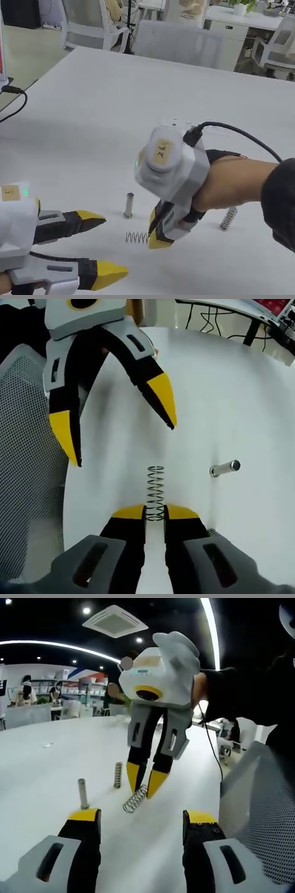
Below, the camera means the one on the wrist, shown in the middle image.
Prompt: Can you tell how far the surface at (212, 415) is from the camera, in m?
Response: Measured from the camera, the surface at (212, 415) is 0.198 meters away.

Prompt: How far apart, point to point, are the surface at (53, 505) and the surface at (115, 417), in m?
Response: The segment joining the surface at (53, 505) and the surface at (115, 417) has a length of 0.200 meters.

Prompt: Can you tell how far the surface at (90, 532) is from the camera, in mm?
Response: From the lens, the surface at (90, 532) is about 159 millimeters away.

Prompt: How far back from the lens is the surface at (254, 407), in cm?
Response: From the viewpoint of this photo, the surface at (254, 407) is 19.9 centimeters away.

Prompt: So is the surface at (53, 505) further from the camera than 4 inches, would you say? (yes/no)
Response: yes

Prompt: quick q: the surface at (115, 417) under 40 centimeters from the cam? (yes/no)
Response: yes

